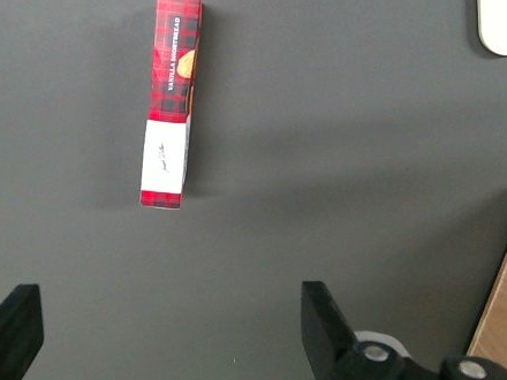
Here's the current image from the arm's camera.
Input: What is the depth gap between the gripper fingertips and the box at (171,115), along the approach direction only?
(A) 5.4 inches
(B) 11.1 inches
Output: (B)
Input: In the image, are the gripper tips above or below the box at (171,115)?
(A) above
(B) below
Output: (B)
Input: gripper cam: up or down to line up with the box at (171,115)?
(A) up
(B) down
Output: (A)
